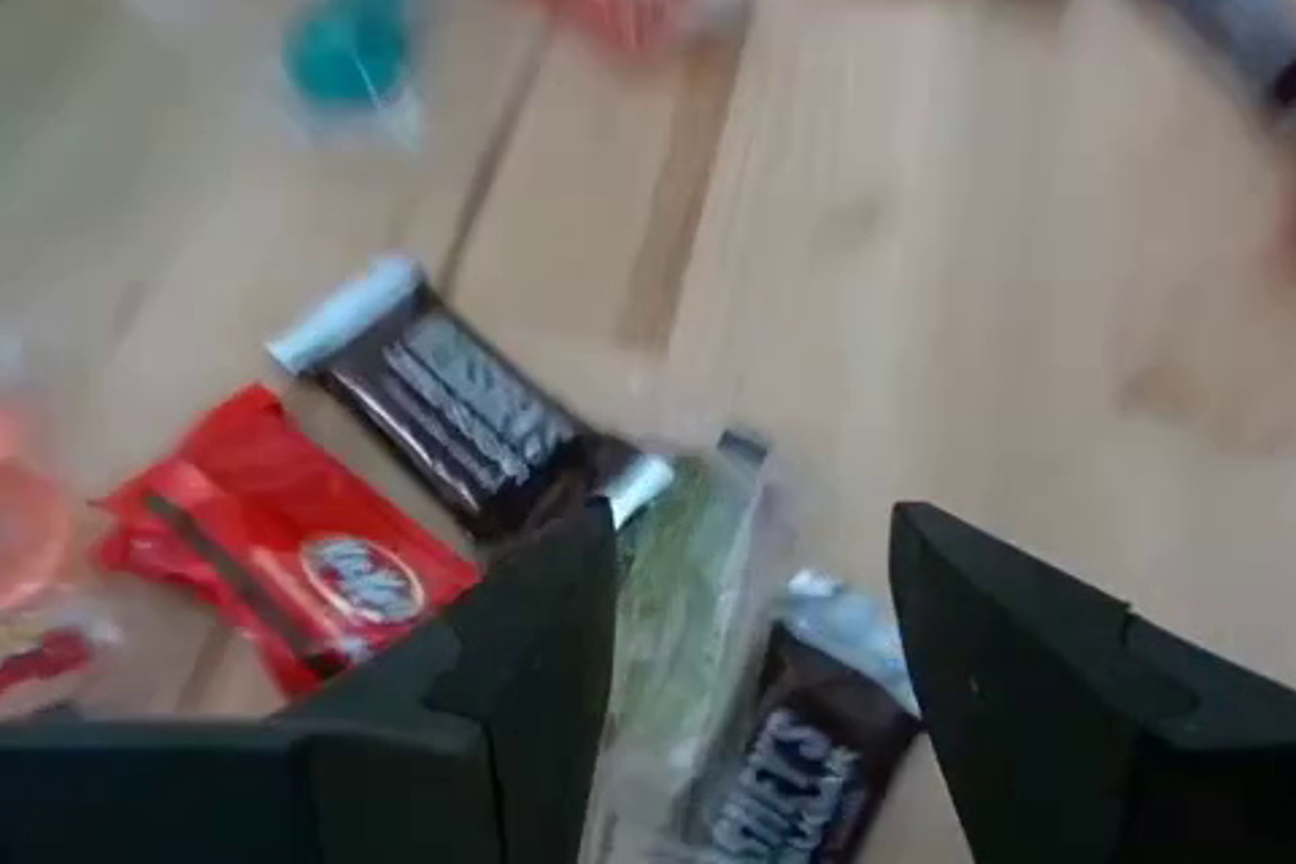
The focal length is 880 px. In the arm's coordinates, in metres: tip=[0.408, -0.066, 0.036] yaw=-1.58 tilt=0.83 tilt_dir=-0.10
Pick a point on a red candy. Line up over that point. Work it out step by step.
Red candy: at (252, 525)
Where the gripper would land: (716, 613)
Offset right in the picture ≈ -0.073 m
Offset up in the picture ≈ 0.008 m
Picture right, in the arm's axes = (cos(yaw), sin(yaw)) = (cos(-1.58), sin(-1.58)) = (-0.009, -1.000)
Picture up, in the arm's axes = (-sin(yaw), cos(yaw)) = (1.000, -0.009)
Move = offset right × picture right + offset up × picture up = -0.073 × (-0.009, -1.000) + 0.008 × (1.000, -0.009) = (0.009, 0.073) m
New position = tip + move = (0.408, -0.066) + (0.009, 0.073) = (0.417, 0.007) m
Length of the move = √(0.009² + 0.073²) = 0.074 m
Lined up before moving (within 0.02 m)? 0.074 ≥ 0.02, so no
